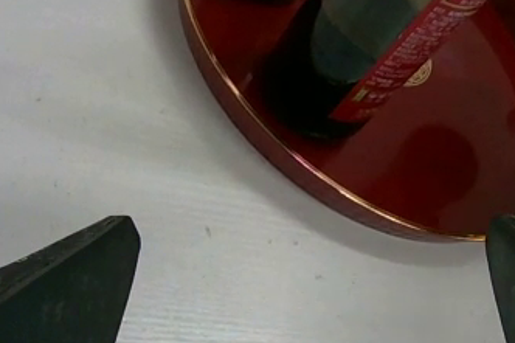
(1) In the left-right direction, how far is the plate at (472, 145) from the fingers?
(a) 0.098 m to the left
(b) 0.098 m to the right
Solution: b
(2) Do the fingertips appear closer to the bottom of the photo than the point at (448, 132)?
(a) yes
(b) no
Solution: a
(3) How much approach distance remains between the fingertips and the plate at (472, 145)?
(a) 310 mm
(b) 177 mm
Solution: b
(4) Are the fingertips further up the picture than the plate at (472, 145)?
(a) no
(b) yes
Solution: a
